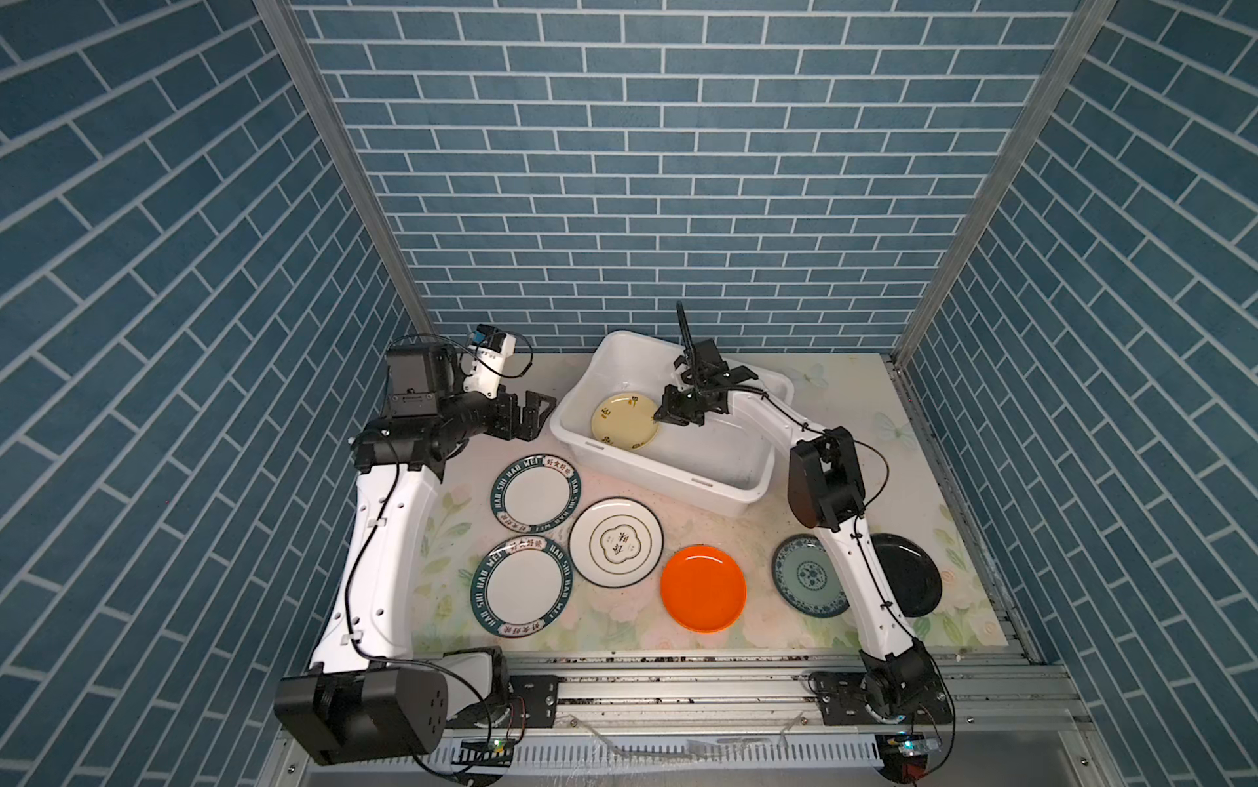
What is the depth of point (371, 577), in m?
0.41
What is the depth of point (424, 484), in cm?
47.4
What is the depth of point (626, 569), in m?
0.88
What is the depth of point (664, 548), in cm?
90.4
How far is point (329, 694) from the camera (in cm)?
39.2
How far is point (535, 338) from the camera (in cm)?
123.3
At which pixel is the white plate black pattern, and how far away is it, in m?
(616, 542), 0.916 m
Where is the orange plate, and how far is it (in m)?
(704, 589), 0.852 m
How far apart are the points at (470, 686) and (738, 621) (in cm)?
53.1
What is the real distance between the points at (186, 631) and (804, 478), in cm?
78.9
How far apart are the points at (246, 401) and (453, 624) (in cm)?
47.0
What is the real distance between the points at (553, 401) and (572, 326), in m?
0.53
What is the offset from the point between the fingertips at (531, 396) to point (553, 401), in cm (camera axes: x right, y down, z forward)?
4.2, 0.7, -3.4
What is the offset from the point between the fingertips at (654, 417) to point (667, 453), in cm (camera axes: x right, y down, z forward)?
2.9, 7.9, 0.3
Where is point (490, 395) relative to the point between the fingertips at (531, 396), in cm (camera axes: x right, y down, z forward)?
-2.8, 0.0, -10.1
